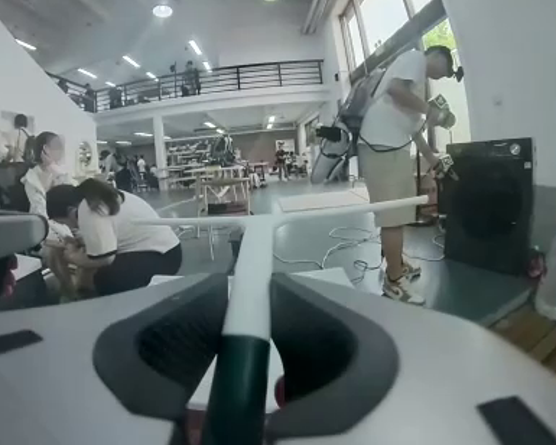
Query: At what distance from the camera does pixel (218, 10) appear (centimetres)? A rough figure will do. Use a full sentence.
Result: The z-distance from the camera to pixel (218, 10) is 385 cm.
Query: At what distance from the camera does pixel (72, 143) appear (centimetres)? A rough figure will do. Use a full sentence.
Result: The z-distance from the camera to pixel (72, 143) is 330 cm.
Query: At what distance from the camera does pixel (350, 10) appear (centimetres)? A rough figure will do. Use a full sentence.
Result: The z-distance from the camera to pixel (350, 10) is 341 cm.
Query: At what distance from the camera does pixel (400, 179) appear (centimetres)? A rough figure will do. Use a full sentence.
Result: The z-distance from the camera to pixel (400, 179) is 105 cm.
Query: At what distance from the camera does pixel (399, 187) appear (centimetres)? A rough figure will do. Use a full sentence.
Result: The z-distance from the camera to pixel (399, 187) is 106 cm.
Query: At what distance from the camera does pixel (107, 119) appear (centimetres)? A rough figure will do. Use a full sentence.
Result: The z-distance from the camera to pixel (107, 119) is 487 cm.
